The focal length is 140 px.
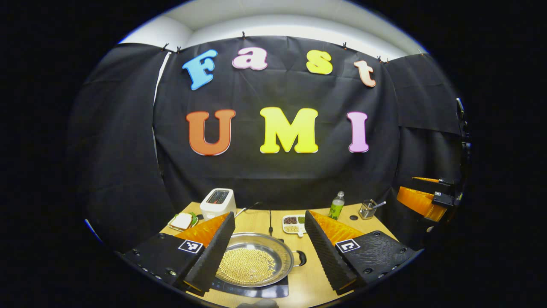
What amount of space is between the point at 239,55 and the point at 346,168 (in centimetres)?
104.6

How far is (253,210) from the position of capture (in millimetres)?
697

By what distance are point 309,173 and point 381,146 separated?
57.2 centimetres

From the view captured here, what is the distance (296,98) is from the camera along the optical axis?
68.6 centimetres

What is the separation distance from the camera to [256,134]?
2.332ft

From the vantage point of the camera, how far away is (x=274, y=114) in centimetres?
69.4

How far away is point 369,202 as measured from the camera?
545 millimetres

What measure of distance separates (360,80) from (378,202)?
102.0 cm

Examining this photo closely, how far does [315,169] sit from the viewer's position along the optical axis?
2.539 feet

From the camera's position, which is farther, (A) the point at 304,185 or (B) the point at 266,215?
(A) the point at 304,185

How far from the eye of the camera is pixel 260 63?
0.617 m

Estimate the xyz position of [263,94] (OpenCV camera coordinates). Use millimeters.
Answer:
(-50, -379, 667)

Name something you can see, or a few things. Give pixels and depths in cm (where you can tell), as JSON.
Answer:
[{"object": "green bottle", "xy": [336, 205], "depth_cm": 51.9}, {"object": "wooden table", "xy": [314, 278]}, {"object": "plate", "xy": [183, 221], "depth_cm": 46.0}, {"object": "black cable", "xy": [270, 220]}, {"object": "dark induction cooktop", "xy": [260, 292]}, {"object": "white toaster", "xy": [218, 202], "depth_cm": 51.4}]

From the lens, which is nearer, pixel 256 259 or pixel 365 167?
pixel 256 259

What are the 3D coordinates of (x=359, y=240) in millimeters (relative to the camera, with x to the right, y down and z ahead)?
(62, 68, 65)

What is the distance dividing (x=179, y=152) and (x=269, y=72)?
74.6cm

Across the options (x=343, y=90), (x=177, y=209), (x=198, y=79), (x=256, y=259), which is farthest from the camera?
(x=177, y=209)

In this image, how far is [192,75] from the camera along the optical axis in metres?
0.591
